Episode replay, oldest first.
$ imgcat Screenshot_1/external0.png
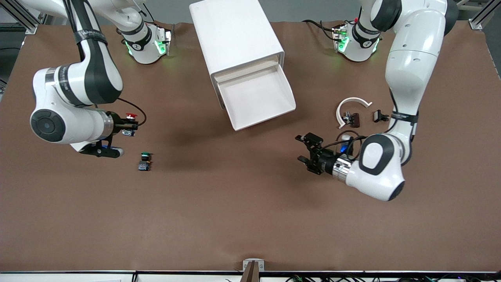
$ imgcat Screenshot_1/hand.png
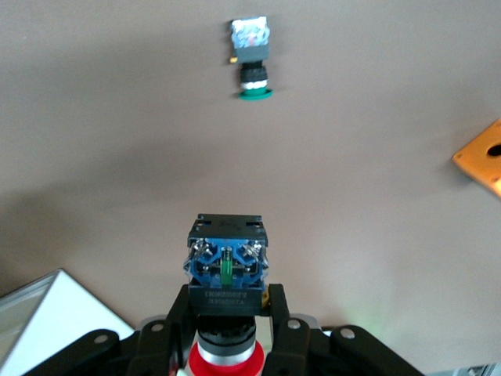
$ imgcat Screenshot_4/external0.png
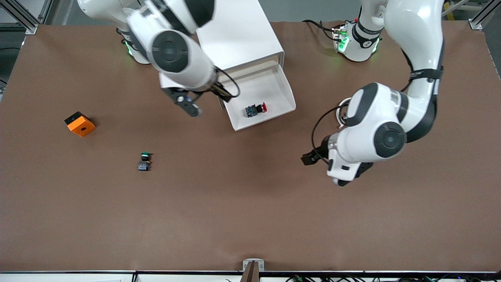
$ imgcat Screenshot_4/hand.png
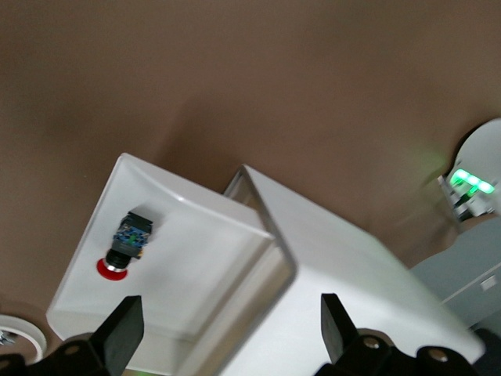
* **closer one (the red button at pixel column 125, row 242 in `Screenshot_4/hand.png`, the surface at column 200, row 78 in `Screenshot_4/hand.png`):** The red button at pixel column 125, row 242 in `Screenshot_4/hand.png`
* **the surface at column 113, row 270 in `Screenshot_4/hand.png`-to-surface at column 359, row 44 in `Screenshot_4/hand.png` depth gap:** 11.0 centimetres
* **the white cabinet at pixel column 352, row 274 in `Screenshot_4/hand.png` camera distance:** 34.4 centimetres
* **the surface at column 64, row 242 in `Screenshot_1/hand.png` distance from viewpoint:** 43.5 centimetres
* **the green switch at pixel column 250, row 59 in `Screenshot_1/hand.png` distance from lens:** 29.9 centimetres
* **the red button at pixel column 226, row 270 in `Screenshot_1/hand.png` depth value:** 13.1 centimetres
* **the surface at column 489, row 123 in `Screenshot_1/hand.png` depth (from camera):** 38.9 centimetres
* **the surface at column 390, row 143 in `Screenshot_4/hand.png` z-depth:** 57.8 centimetres
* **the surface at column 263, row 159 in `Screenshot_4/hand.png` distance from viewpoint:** 53.7 centimetres
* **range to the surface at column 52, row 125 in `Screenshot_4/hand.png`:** 44.2 centimetres
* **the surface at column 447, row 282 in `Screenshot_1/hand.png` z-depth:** 55.6 centimetres
